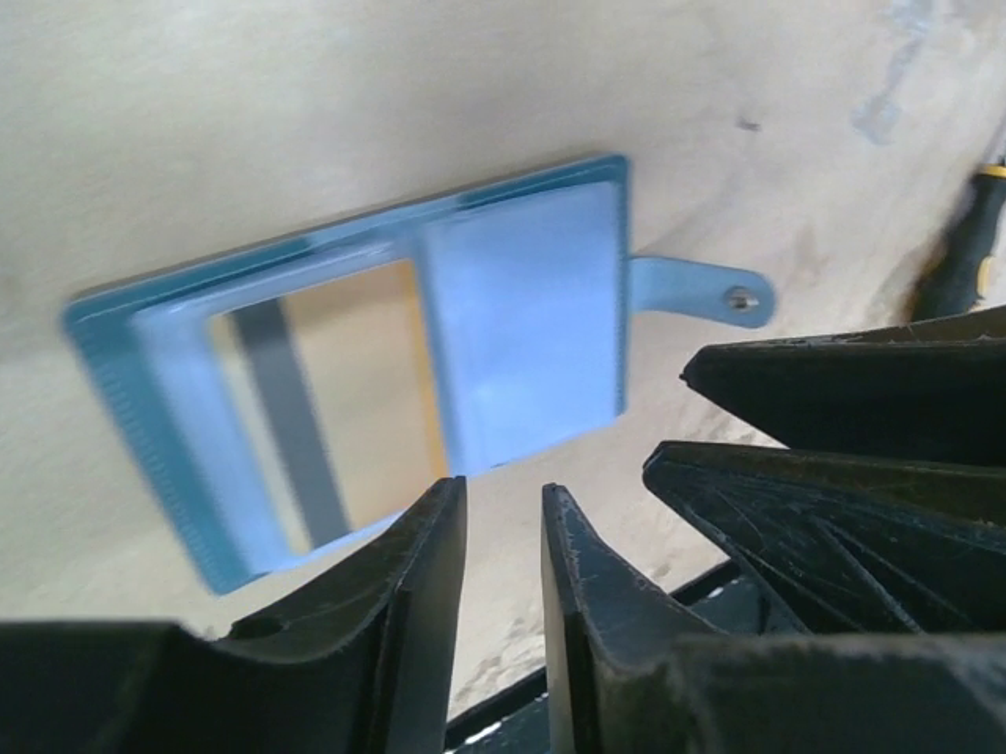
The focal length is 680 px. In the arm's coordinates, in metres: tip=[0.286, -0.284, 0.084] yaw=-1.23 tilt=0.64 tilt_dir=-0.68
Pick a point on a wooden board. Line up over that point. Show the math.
Wooden board: pixel (104, 140)
Spot straight below the gripper: (388, 368)
Offset right in the image ~ -0.053 m
Offset up in the image ~ 0.068 m
Image right, in the arm's axes = (cos(yaw), sin(yaw)) = (cos(-1.23), sin(-1.23)) = (0.334, -0.942)
Image up, in the arm's axes = (-sin(yaw), cos(yaw)) = (0.942, 0.334)
Move = offset right * image right + offset up * image up = -0.053 * (0.334, -0.942) + 0.068 * (0.942, 0.334) = (0.046, 0.073) m
New position = tip + move = (0.286, -0.284) + (0.046, 0.073) = (0.332, -0.211) m
Length of the move = sqrt(0.046**2 + 0.073**2) = 0.086 m
Lined up before moving (within 0.02 m)? 0.086 >= 0.02, so no
